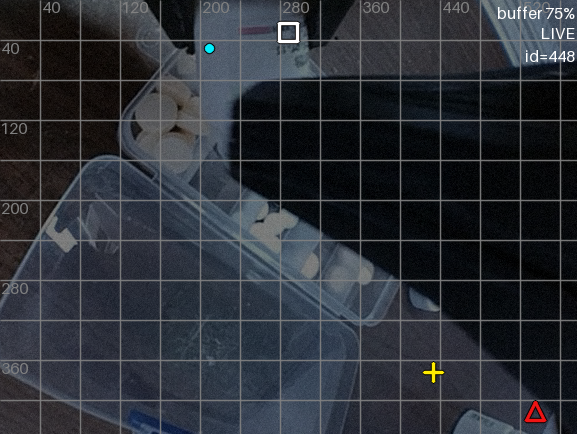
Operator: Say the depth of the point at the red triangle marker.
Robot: Depth: 38.1cm.
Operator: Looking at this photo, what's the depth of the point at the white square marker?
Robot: Looks like 7.9cm.
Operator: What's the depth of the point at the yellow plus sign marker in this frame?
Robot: 22.5cm.
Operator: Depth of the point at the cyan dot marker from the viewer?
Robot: Its depth is about 8.0cm.
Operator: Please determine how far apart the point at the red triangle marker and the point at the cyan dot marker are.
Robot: About 51.3cm, straight-line.
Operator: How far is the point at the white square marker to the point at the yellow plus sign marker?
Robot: About 21.8cm.
